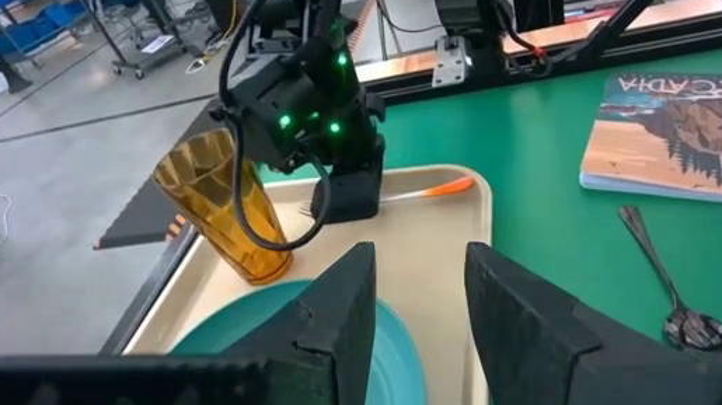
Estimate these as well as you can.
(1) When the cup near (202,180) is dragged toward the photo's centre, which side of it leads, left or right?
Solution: right
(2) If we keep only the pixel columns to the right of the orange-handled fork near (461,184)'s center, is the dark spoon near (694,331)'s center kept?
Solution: yes
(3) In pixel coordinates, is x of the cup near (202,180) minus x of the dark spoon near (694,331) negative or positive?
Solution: negative
